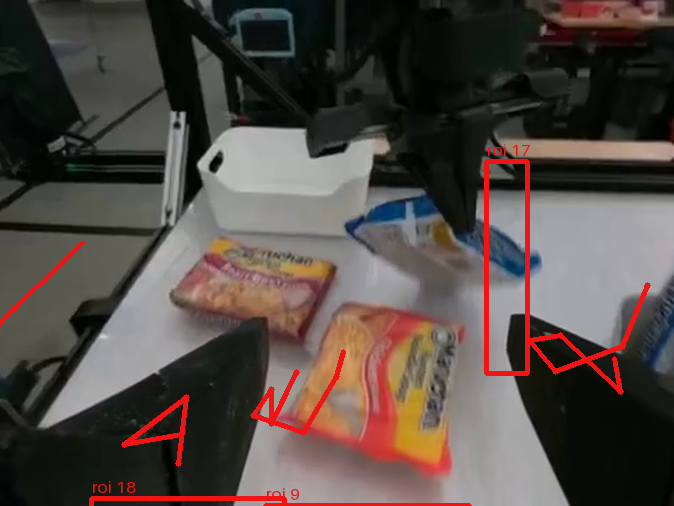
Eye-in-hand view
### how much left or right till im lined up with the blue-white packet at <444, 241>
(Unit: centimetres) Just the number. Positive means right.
+6.7

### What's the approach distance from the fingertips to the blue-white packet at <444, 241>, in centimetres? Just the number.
23.6

